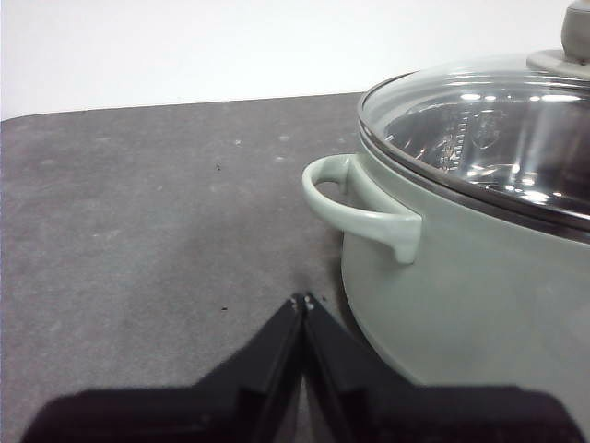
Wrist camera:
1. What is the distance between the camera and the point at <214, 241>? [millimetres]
374
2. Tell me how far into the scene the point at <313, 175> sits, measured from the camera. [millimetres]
209
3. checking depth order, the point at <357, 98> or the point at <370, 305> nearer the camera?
point at <370, 305>
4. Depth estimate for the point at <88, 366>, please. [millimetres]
262
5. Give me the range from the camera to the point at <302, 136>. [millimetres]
590
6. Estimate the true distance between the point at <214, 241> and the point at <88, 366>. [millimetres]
145
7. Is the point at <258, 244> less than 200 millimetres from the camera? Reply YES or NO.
NO
